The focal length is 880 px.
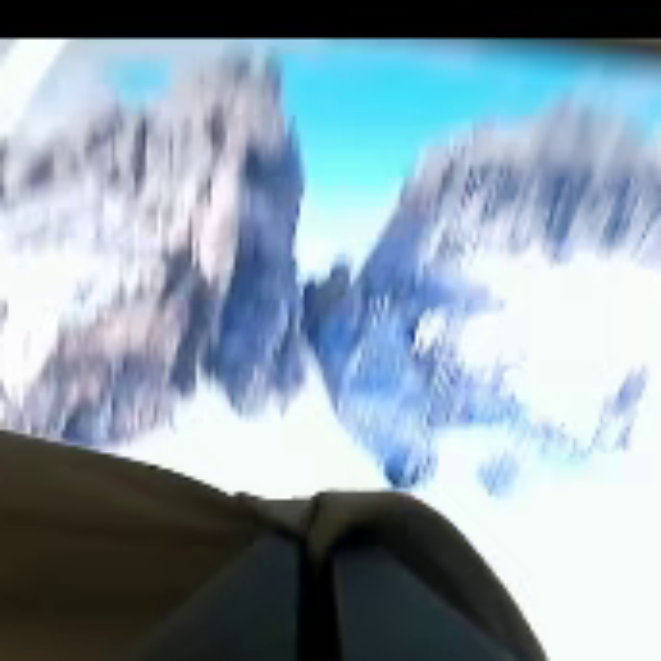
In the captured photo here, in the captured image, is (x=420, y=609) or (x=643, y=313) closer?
(x=420, y=609)

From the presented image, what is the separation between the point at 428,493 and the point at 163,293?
277 millimetres

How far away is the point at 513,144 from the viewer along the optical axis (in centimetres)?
78.2

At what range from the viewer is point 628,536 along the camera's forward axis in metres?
0.600

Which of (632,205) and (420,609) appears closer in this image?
(420,609)

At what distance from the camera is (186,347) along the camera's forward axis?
2.314ft

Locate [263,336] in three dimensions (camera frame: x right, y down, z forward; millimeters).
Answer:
(-54, 5, 707)

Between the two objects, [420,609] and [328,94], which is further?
[328,94]

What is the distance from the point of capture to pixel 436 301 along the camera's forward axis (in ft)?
2.334

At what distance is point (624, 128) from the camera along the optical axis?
78.3 cm

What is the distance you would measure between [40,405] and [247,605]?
0.613 m

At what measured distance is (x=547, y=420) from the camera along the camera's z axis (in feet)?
2.139

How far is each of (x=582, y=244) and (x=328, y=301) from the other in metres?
0.209

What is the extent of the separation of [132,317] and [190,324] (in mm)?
50

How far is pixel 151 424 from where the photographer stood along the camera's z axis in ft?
2.206

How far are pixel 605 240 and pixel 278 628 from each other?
26.25 inches

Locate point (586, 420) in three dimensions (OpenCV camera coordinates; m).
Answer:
(0.186, 0.066, 0.649)

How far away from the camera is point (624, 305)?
27.62 inches

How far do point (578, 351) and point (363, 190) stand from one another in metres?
0.228

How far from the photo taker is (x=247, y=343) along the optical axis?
0.703 meters

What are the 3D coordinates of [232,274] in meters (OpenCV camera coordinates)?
(-0.082, -0.046, 0.737)
